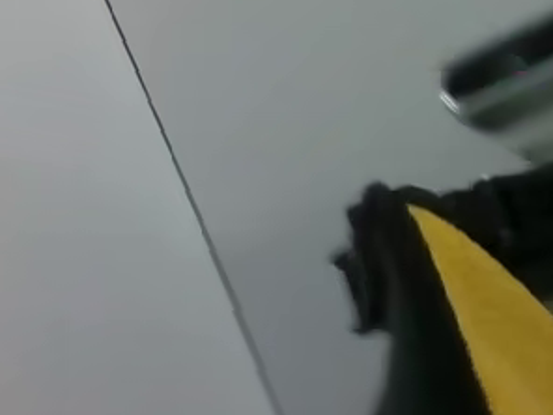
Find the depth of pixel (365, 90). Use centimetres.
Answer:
89.1 centimetres.
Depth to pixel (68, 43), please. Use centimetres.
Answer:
86.9 centimetres.
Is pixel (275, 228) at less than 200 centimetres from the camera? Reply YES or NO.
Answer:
YES.
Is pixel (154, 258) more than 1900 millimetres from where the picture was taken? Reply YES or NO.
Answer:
NO.
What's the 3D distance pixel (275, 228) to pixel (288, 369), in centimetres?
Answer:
11.5 centimetres.
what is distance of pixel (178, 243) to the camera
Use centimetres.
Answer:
88.8 centimetres.
